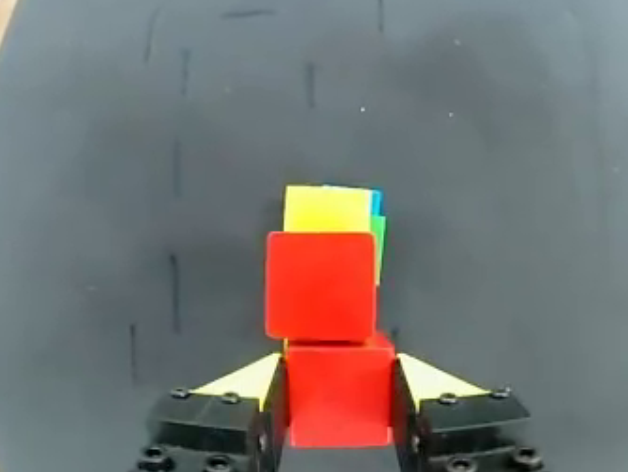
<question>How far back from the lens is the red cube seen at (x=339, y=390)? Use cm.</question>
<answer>11.2 cm.</answer>
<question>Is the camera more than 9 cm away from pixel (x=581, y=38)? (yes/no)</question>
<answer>Yes.</answer>
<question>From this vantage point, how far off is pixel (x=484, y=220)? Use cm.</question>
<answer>22.1 cm.</answer>
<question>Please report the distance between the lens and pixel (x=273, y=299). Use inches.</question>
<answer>4.2 in.</answer>
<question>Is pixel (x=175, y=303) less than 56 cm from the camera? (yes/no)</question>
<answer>Yes.</answer>
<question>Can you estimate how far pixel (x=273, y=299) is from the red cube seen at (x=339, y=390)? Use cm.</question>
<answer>3.4 cm.</answer>
